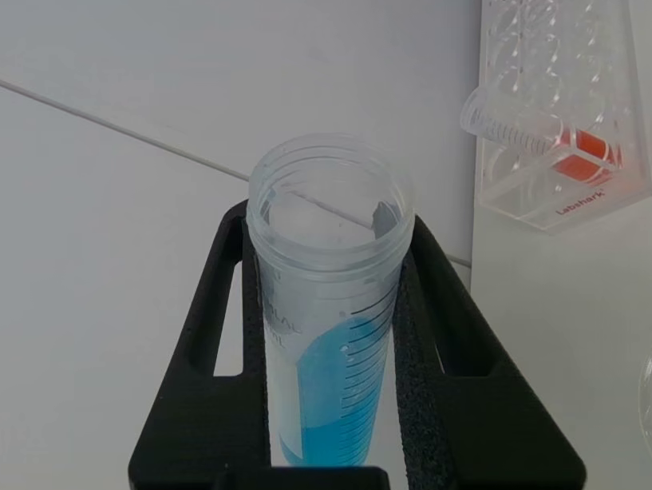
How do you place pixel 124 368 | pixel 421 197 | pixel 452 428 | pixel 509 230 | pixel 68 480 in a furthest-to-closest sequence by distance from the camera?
pixel 421 197, pixel 509 230, pixel 124 368, pixel 68 480, pixel 452 428

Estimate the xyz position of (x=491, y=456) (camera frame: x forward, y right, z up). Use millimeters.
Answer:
(67, 21, -27)

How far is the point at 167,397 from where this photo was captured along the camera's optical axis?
73 mm

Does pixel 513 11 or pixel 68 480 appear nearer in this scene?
pixel 68 480

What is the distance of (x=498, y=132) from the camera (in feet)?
1.15

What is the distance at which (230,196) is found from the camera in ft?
1.34

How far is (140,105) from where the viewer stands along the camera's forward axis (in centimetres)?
39.2

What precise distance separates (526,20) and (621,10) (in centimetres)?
7.1

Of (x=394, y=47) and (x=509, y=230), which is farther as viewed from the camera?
(x=394, y=47)

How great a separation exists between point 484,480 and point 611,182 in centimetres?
33.0

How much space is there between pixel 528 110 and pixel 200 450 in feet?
1.10

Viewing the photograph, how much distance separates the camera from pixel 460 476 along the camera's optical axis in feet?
0.21

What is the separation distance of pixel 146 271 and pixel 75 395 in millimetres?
94

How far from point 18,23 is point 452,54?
432 mm

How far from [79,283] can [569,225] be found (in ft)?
1.14

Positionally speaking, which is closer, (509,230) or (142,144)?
(142,144)

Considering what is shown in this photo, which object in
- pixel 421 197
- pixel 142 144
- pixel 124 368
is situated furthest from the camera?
pixel 421 197

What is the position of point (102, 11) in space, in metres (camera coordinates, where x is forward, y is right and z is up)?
(0.399, -0.182, 0.190)

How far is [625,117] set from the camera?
359mm

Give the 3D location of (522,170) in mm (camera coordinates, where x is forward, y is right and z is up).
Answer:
(349, 127, 49)

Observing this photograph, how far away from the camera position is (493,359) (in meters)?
0.08

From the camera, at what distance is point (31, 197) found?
0.34m

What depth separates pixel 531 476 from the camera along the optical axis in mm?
65
